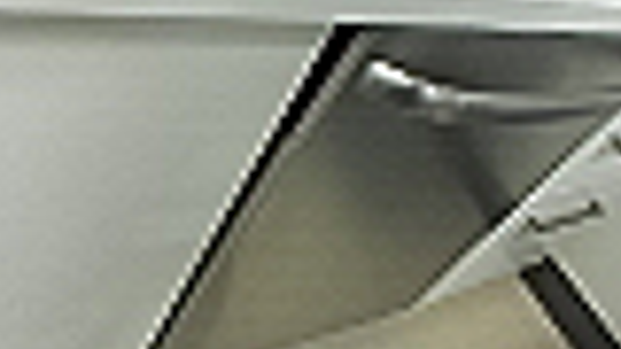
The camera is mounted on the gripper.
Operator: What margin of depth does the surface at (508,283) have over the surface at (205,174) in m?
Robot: 1.106
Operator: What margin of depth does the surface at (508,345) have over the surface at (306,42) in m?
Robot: 1.060
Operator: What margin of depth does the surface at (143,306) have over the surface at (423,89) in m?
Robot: 0.226
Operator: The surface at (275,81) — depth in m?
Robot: 0.573
